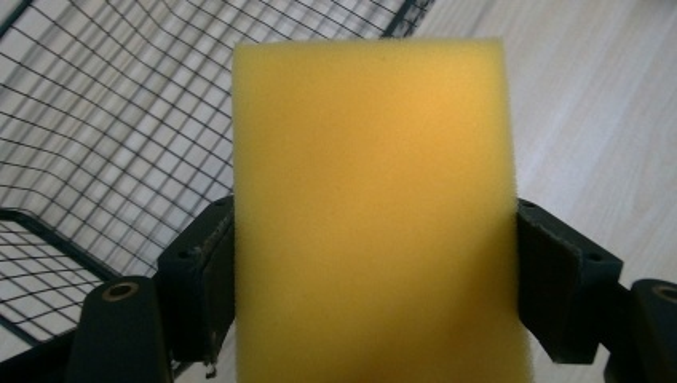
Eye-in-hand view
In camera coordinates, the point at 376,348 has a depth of 7.8 cm.
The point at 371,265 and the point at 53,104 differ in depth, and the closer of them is the point at 371,265.
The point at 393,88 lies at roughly 8.0 cm from the camera.
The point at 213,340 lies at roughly 6.9 cm from the camera.
